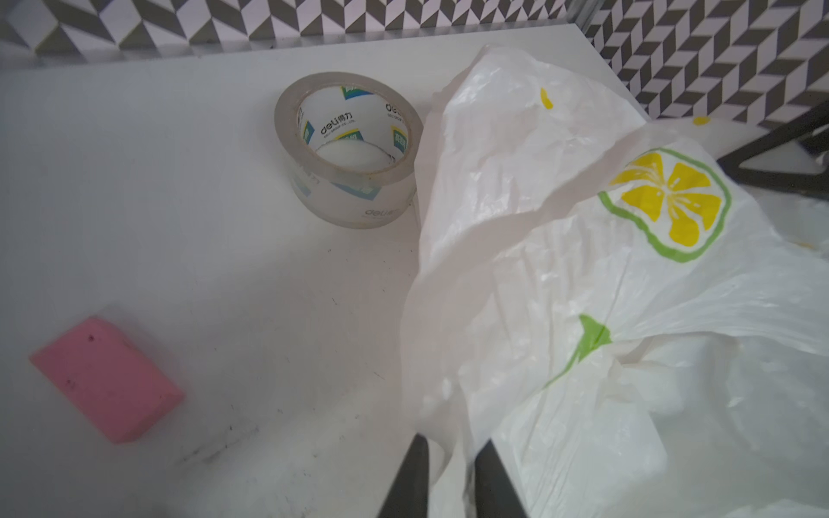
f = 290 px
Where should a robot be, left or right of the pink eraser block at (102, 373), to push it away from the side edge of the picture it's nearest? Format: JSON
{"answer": "left"}
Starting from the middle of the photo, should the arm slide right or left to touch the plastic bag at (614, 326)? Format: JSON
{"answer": "right"}
